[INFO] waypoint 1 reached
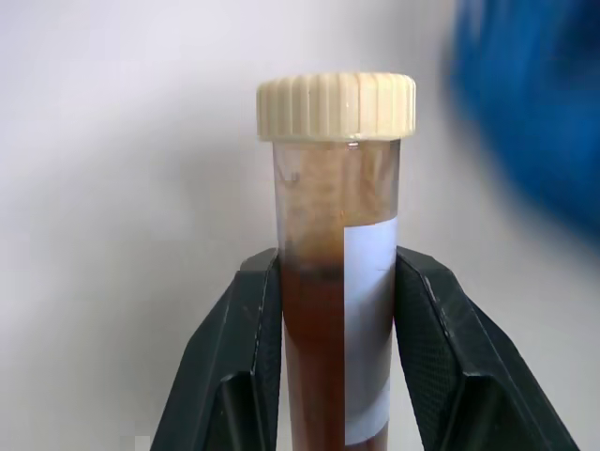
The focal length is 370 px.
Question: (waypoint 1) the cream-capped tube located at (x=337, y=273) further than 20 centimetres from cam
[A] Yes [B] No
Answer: B

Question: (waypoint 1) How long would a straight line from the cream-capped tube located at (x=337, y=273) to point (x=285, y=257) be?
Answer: 1.4 centimetres

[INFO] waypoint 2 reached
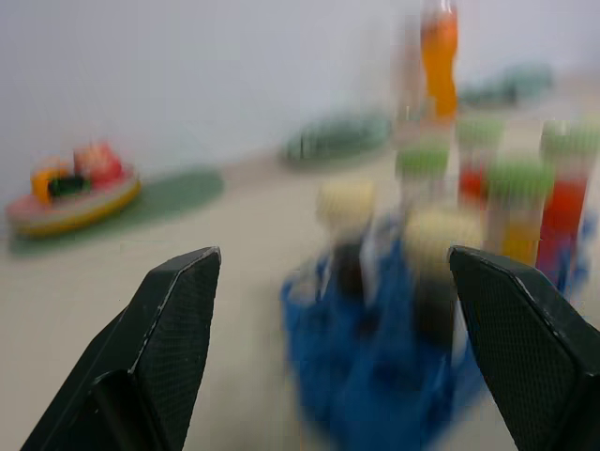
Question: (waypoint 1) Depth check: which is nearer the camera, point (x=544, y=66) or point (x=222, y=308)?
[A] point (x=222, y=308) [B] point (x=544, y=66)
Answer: A

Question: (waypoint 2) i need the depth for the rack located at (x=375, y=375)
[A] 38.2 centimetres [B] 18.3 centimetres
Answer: B

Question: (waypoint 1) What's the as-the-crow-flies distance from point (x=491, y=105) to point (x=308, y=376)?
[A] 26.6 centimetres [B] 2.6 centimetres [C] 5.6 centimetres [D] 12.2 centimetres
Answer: D

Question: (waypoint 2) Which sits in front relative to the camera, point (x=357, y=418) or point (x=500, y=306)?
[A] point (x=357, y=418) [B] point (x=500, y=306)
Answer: B

